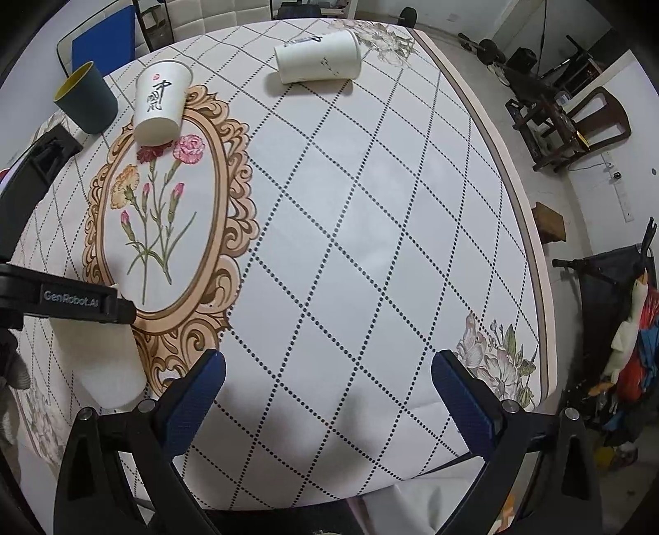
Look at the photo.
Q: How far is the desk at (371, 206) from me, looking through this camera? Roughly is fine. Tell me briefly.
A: Maybe 9 inches.
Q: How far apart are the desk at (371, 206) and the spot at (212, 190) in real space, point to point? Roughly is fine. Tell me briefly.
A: 6 inches
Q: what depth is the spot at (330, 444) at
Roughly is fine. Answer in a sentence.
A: It's 8 inches away.
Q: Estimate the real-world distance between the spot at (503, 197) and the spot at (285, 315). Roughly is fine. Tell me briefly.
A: Looks like 11 inches.
